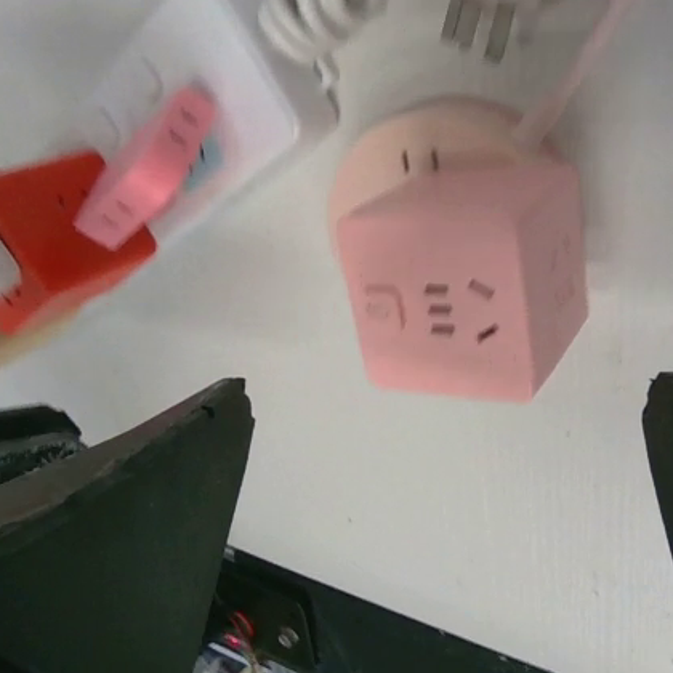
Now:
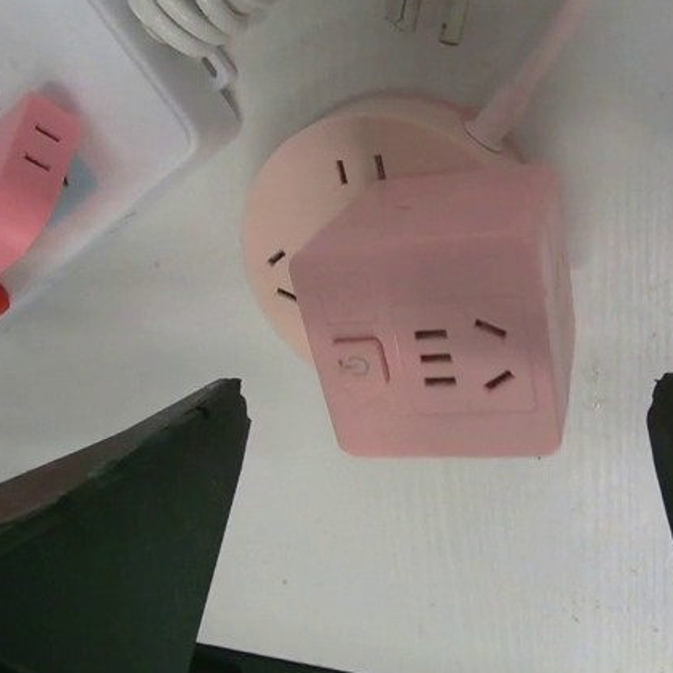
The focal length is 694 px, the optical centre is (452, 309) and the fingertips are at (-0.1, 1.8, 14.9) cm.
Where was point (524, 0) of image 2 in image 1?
[568, 27]
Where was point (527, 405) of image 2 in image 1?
[507, 356]
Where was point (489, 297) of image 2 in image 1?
[482, 263]
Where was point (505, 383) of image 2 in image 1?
[491, 336]
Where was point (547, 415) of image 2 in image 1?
[524, 368]
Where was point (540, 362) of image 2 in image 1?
[519, 322]
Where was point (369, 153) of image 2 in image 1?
[427, 147]
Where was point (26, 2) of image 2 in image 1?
[187, 17]
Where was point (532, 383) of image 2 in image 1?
[512, 339]
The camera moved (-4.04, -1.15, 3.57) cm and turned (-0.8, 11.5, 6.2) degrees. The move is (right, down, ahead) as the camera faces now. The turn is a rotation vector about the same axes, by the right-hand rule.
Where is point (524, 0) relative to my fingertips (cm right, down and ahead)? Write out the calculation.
In image 1: (568, 27)
Lens distortion: small
Without the rotation = (568, 27) rotated by (0.8, -11.5, -6.2) degrees = (397, 15)
Disparity in x = 397 − 524 = -127 px
Pixels from centre = 397 − 452 = -55 px
Depth = (focal length × move right − pixels from centre × move ahead) / disparity = (694 × (-4.04) − (-55) × 3.57) / (-127) = (-2803.76 − (-196.35)) / (-127) = -2607.41 / (-127) = 20.5 cm
Right of the camera = (x − centre x) × depth / focal length = (524 − 452) × 20.5 / 694 = 2.1 cm
Down from the camera = (y − centre y) × depth / focal length = (0 − 309) × 20.5 / 694 = -9.1 cm
From the fingertips = (right, down, depth) − fingertips = (2.1, -9.1, 20.5) − (-0.1, 1.8, 14.9) = (2.2, -10.9, 5.6) cm
Would closing now pinch that exact spot? no
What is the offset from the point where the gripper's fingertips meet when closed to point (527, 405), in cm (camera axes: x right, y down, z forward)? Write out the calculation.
In image 1: (507, 356)
Lens distortion: small
Without the rotation = (507, 356) rotated by (0.8, -11.5, -6.2) degrees = (372, 348)
Disparity in x = 372 − 527 = -155 px
Pixels from centre = 372 − 452 = -80 px
Depth = (focal length × move right − pixels from centre × move ahead) / disparity = (694 × (-4.04) − (-80) × 3.57) / (-155) = (-2803.76 − (-285.6)) / (-155) = -2518.16 / (-155) = 16.2 cm
Right of the camera = (x − centre x) × depth / focal length = (527 − 452) × 16.2 / 694 = 1.8 cm
Down from the camera = (y − centre y) × depth / focal length = (405 − 309) × 16.2 / 694 = 2.2 cm
From the fingertips = (right, down, depth) − fingertips = (1.8, 2.2, 16.2) − (-0.1, 1.8, 14.9) = (1.9, 0.4, 1.3) cm
Would closing now pinch that exact spot? maybe
